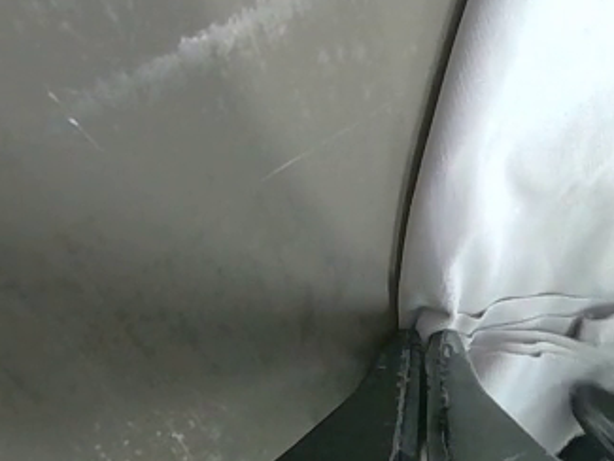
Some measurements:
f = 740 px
The range from the camera to the surface at (316, 446) is 3 inches.
Measured from the camera, the closer of the surface at (452, 193) and the surface at (4, 80) is the surface at (4, 80).
From where the picture was taken, the surface at (197, 233) is about 4 inches away.
